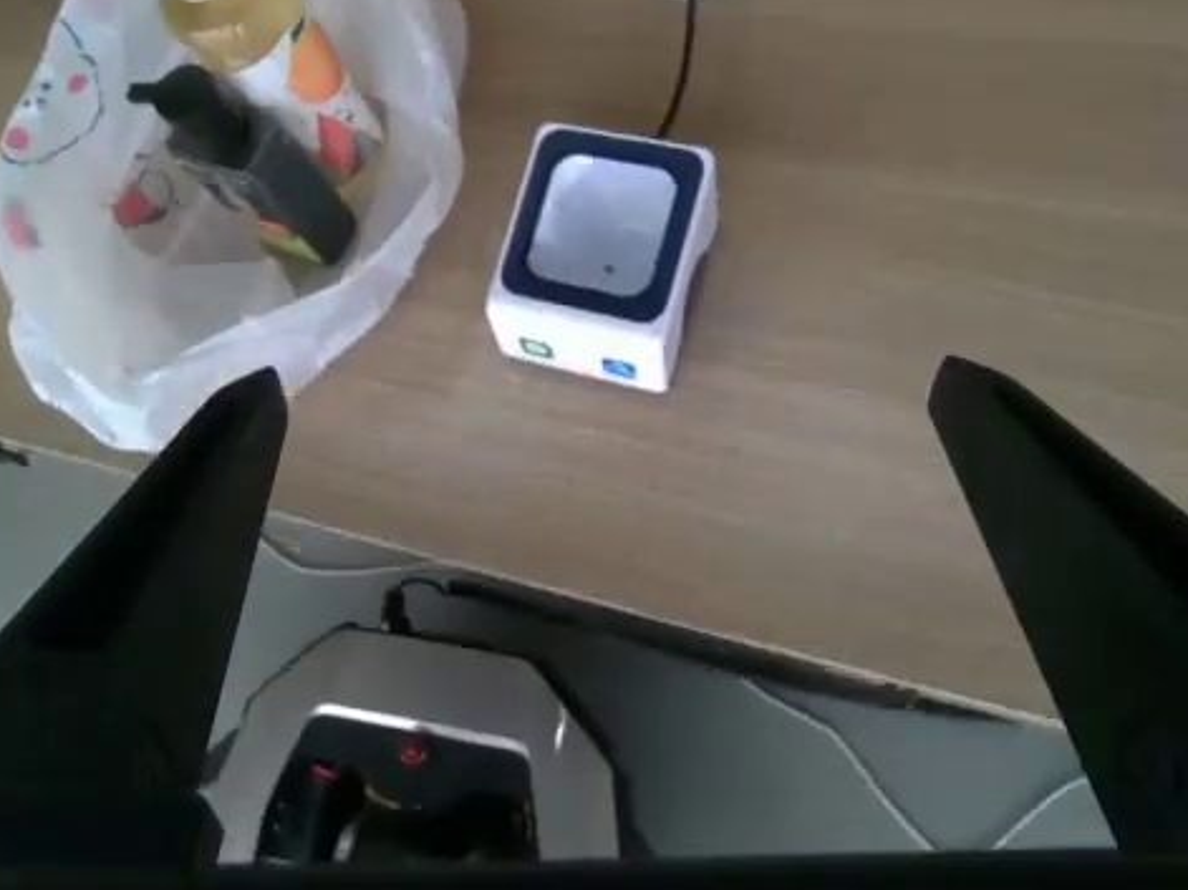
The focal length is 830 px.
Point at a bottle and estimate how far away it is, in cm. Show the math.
Location: (230, 144)
Endpoints: (164, 77), (342, 255)
Size in the image = √((342 - 164)² + (255 - 77)²) = 252 px
True size ≈ 13.0 cm
Depth = focal length × true size / size in the image = 830 × 13.0 / 252 = 42.8 cm
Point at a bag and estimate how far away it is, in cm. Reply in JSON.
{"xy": [142, 323], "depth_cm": 45.7}
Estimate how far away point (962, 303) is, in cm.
40.7
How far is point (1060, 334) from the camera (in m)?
0.393
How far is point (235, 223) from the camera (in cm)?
50.4
